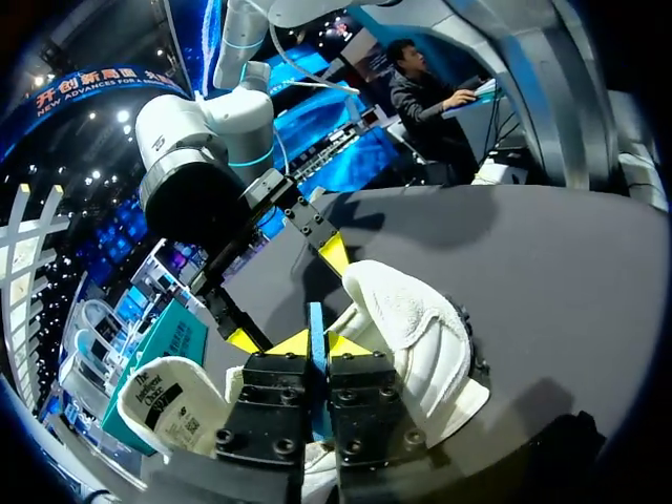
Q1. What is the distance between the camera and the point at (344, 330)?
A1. The camera is 125 mm from the point at (344, 330).

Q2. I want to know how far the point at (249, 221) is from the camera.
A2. Looks like 170 mm.

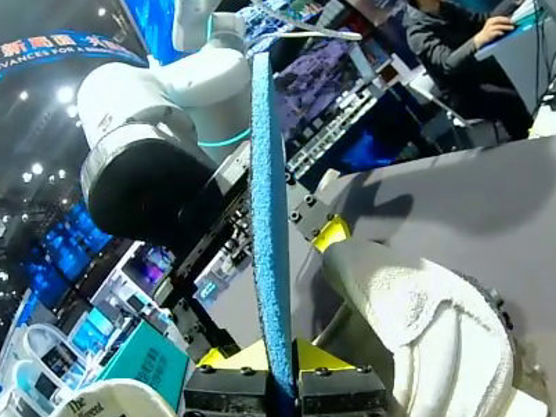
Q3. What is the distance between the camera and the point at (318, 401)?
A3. The camera is 67 mm from the point at (318, 401).

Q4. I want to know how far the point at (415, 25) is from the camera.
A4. Looks like 1066 mm.

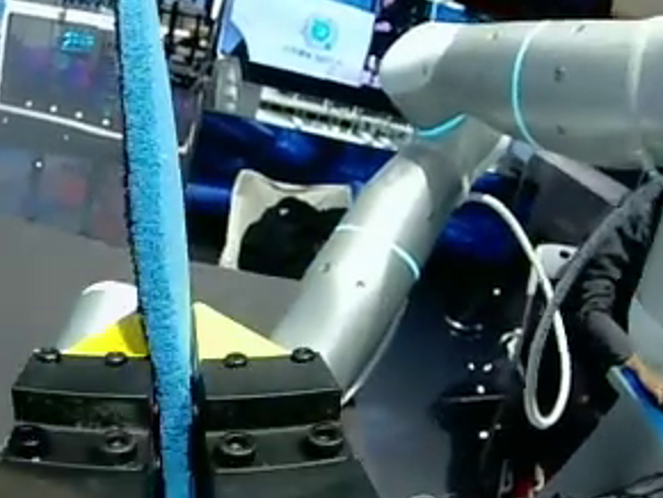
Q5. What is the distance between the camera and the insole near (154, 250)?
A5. The camera is 86 mm from the insole near (154, 250).

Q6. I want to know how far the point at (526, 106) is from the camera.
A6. Looks like 333 mm.

